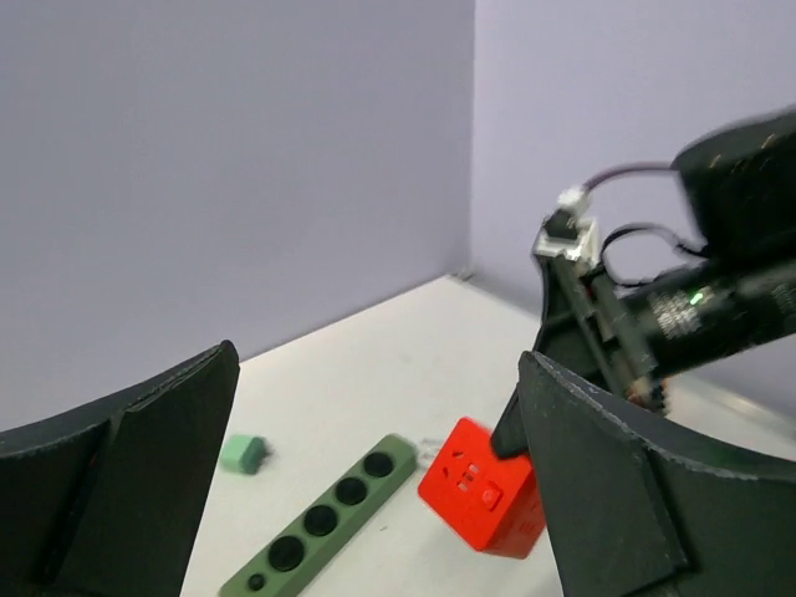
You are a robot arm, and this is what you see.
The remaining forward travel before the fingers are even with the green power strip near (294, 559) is 2.0cm.
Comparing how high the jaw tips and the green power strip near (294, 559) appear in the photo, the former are higher.
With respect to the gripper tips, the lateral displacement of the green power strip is 9.1cm to the left.
